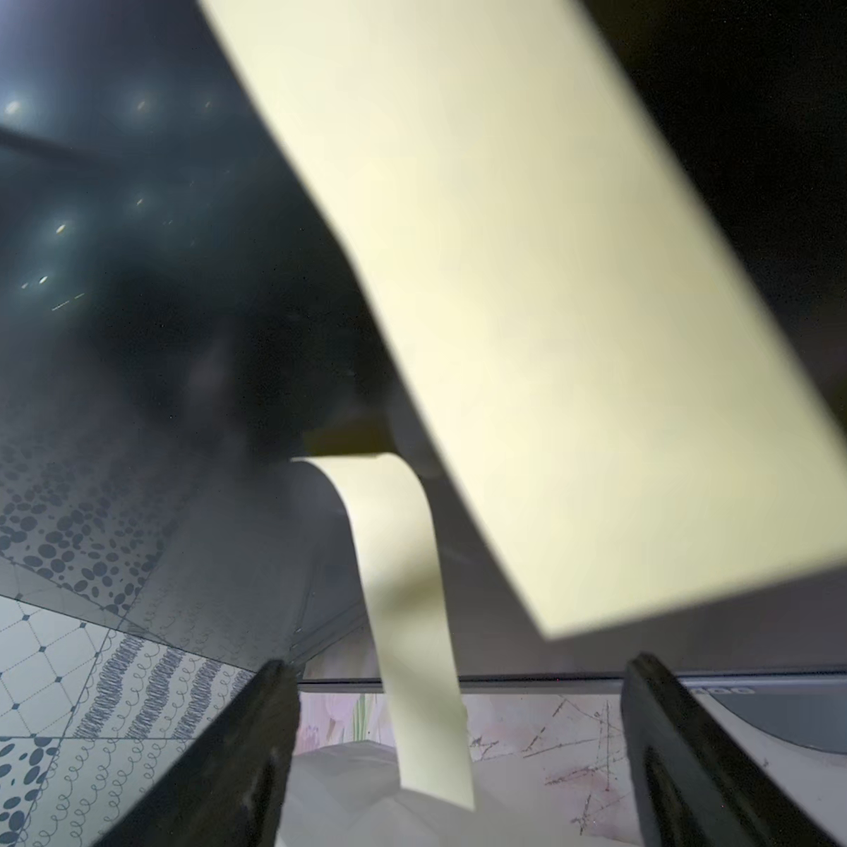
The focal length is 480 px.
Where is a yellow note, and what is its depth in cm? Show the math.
Location: (378, 486)
Edge pixels: (356, 456), (465, 807)
Size in pixels = sqrt((465 - 356)**2 + (807 - 456)**2) = 368 px
Actual size ~ 6.9 cm
Depth = focal length * actual size / size in pixels = 480 * 6.9 / 368 = 9.0 cm
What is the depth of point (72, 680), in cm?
57.8
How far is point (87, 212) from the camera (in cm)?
5.8
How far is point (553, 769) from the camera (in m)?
0.399
